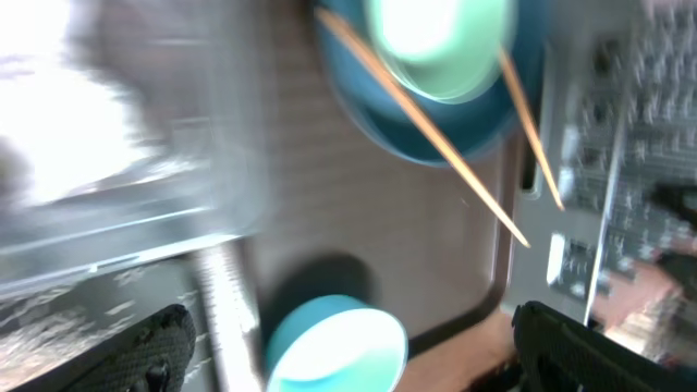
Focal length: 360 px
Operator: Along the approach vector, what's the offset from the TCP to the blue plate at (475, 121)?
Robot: Looks like 225 mm.
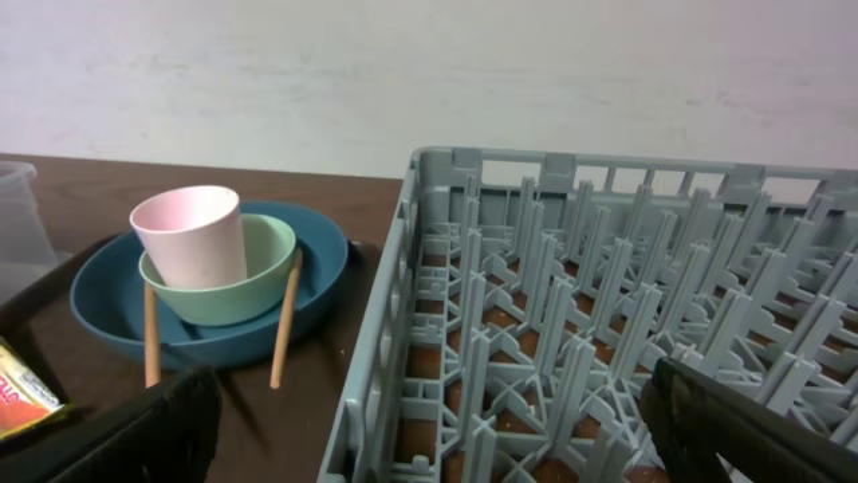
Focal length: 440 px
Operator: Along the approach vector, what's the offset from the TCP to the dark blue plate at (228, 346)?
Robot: Looks like 154 mm.
